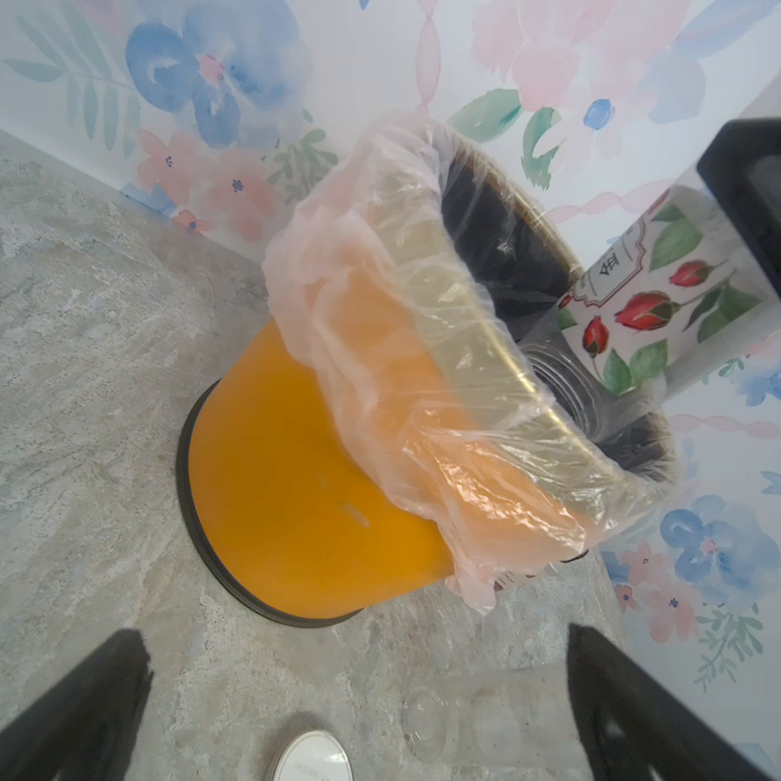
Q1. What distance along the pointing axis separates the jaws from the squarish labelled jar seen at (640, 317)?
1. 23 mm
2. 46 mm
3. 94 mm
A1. 3. 94 mm

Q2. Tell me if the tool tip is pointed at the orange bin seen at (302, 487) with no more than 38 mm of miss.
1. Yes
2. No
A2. 2. No

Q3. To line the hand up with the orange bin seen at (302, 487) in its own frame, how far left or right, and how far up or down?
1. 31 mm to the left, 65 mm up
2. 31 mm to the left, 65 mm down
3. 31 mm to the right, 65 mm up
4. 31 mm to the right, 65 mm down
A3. 2. 31 mm to the left, 65 mm down

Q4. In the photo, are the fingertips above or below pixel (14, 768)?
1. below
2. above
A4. 2. above

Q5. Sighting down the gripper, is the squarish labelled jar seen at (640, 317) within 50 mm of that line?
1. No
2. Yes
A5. 1. No

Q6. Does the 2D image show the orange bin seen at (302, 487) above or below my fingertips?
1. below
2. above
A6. 2. above

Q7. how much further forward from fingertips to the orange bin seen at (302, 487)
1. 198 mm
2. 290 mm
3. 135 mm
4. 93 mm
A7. 3. 135 mm

